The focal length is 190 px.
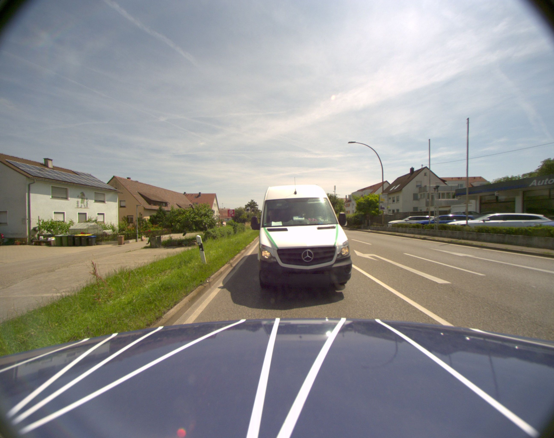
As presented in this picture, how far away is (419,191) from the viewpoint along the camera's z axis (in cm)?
4012

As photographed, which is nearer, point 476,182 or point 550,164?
point 550,164

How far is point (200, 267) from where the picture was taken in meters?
5.78

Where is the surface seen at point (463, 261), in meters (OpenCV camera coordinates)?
(6.56, 1.43, 6.87)

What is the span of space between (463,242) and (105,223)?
38349 millimetres

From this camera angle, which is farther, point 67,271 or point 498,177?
point 498,177

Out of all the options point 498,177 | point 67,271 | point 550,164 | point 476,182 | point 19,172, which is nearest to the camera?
point 67,271

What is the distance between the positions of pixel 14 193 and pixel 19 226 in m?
3.23

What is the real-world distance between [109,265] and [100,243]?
12.4 meters

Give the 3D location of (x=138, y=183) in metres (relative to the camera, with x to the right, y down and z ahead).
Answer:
(-28.91, -7.76, 40.17)

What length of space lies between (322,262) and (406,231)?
1613 cm

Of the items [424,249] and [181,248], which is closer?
[424,249]

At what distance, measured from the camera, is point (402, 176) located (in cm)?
4840

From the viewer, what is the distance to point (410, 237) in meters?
13.8

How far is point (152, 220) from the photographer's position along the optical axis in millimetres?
34213

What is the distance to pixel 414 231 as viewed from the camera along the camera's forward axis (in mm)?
15303

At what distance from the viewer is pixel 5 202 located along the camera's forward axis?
18962 millimetres

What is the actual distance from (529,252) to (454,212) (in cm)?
2147

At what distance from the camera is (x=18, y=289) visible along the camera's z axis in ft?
22.3

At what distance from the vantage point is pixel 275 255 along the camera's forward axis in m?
3.59

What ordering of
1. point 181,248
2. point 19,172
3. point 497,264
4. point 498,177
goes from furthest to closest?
point 498,177 → point 19,172 → point 181,248 → point 497,264

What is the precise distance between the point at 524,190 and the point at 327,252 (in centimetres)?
2574

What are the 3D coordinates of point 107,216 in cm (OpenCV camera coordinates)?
(-2434, -60, 2781)
